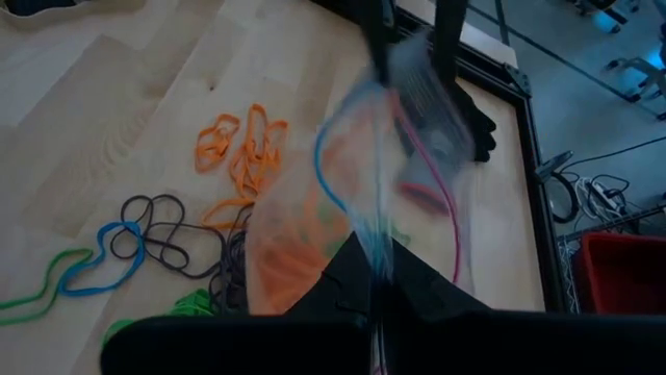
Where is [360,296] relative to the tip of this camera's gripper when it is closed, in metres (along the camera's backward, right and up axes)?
(0.044, -0.006, -0.002)

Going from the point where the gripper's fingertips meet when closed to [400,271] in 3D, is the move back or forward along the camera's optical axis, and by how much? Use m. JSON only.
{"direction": "back", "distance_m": 0.034}

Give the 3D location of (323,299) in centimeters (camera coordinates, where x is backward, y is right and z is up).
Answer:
(-6.4, -0.3, -2.1)

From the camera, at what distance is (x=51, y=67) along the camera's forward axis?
1.052 feet

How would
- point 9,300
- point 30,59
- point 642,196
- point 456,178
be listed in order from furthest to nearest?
point 642,196, point 456,178, point 30,59, point 9,300

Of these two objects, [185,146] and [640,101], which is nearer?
[185,146]

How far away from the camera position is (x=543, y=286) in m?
0.451

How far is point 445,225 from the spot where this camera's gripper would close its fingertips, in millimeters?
348

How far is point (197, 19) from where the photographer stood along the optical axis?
1.378 feet

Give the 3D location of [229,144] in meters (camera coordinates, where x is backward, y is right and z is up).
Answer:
(-0.358, -0.114, 0.047)

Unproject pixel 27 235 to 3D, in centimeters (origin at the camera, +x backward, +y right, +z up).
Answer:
(-25.5, -23.6, -3.6)

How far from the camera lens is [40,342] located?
231mm

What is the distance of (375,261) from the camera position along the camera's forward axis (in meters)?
0.083

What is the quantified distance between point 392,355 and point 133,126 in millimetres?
342

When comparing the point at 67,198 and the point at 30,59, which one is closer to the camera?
the point at 67,198

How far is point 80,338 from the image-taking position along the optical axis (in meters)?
0.240

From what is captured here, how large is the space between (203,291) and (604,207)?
8.124ft

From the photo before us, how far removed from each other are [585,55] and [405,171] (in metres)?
3.745

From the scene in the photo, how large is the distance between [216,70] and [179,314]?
0.273m

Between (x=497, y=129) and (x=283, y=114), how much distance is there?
1.247ft

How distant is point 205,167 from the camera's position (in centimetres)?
33.7

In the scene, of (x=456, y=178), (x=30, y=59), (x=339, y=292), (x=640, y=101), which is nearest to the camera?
(x=339, y=292)

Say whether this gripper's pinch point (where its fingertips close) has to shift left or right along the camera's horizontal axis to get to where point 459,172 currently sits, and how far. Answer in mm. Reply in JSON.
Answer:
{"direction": "right", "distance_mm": 165}

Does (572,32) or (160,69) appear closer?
(160,69)

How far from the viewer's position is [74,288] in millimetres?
251

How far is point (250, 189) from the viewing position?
0.344 meters

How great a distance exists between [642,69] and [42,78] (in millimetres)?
4472
